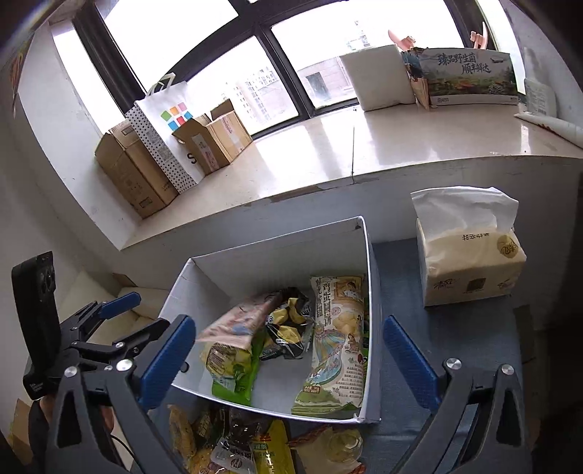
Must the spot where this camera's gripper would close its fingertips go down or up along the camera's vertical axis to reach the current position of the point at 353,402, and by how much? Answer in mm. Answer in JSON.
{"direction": "down", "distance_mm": 103}

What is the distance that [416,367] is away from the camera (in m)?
0.074

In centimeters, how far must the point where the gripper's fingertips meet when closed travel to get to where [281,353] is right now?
18.6

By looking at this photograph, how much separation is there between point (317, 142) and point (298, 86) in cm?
38.5

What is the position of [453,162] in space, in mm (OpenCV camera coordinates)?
(222, -120, 221)

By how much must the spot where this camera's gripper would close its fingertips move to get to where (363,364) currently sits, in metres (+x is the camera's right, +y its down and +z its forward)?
(0.075, 0.075, 0.065)

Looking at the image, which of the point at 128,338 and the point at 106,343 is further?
the point at 106,343

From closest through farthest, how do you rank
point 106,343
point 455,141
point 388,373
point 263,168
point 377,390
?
1. point 377,390
2. point 388,373
3. point 455,141
4. point 263,168
5. point 106,343

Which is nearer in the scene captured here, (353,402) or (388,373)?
(353,402)

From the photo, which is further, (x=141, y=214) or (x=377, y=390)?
(x=141, y=214)

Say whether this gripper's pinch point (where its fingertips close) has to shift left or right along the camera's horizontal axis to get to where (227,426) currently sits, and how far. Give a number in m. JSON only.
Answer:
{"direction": "left", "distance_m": 0.079}

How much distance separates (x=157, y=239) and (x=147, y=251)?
0.421 feet

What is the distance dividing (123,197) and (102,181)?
0.129 m

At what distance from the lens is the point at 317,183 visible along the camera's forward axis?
320mm

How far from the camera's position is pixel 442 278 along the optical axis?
0.196 metres

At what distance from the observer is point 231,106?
2.381 ft

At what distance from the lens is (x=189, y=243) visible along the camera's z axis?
0.527m

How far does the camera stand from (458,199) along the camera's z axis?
0.177 m

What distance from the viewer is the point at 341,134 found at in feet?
1.447

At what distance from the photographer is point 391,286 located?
29.2 cm

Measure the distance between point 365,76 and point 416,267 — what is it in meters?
0.499

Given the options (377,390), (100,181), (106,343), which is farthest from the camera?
(106,343)

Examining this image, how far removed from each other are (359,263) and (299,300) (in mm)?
91

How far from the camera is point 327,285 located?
275 mm

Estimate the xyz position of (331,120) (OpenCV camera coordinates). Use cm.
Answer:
(12.9, -39.0, 57.0)

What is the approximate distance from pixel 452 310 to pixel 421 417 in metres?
0.137

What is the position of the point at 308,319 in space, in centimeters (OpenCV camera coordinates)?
(2.6, 8.2, 26.6)
